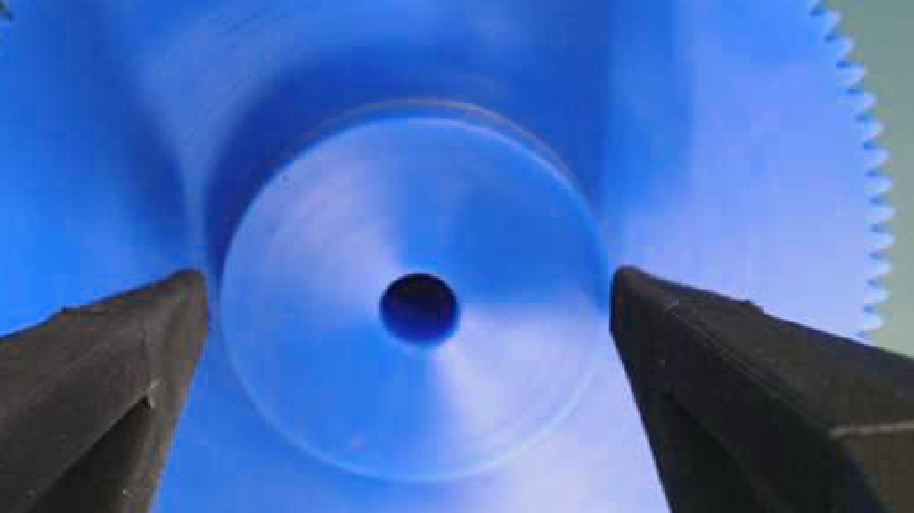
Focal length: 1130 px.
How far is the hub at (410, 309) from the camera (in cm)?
17.4
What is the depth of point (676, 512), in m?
0.141
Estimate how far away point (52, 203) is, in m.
0.174
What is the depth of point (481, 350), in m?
0.175
